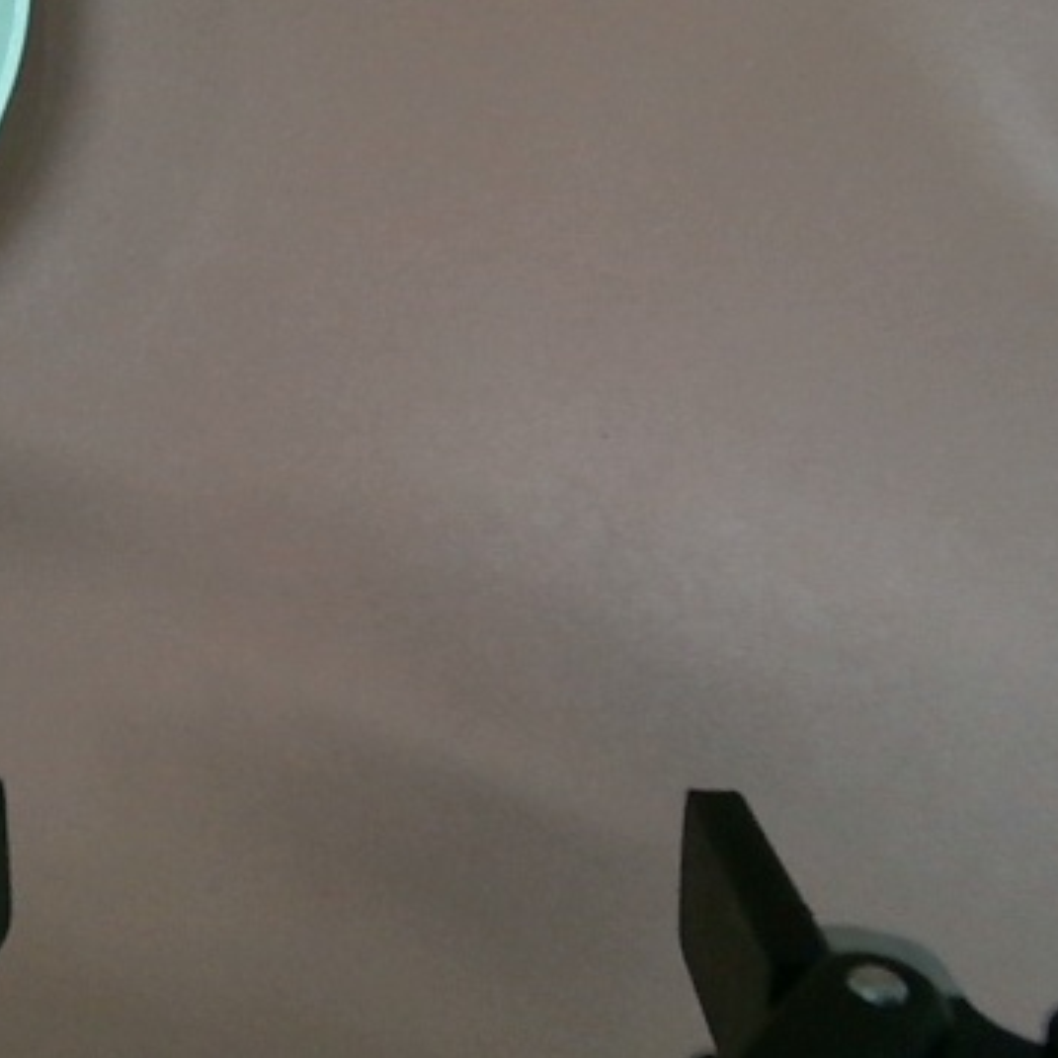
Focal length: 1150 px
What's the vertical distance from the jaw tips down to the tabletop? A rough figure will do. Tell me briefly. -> I'd estimate 151 mm.
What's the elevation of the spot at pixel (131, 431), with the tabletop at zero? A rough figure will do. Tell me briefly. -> Its height is 0 mm.
